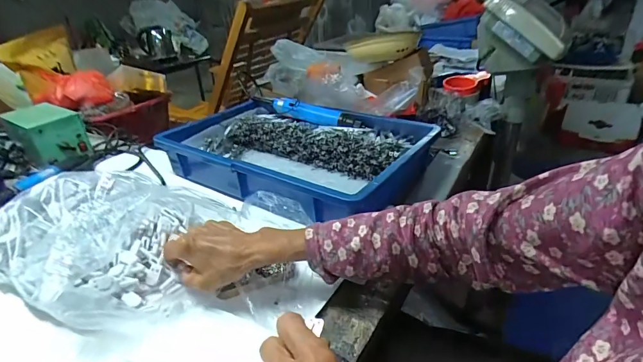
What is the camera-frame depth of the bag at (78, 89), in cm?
108.9
